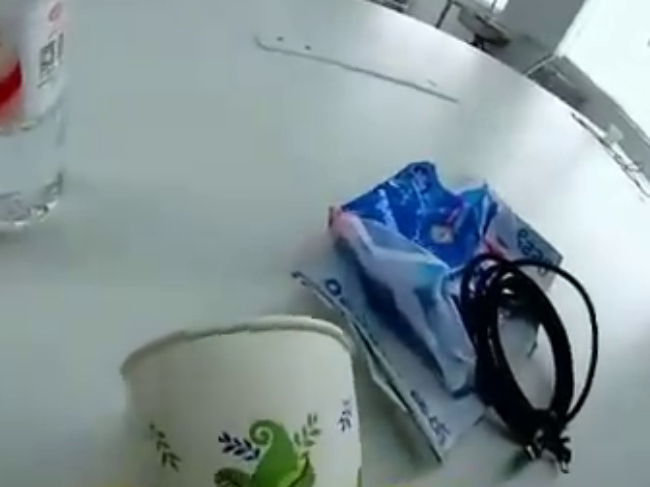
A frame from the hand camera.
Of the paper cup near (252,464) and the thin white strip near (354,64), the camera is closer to the paper cup.
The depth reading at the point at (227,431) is 0.079 m.
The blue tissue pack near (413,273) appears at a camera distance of 0.169 m.
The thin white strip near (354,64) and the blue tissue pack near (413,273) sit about 0.367 m from each other.
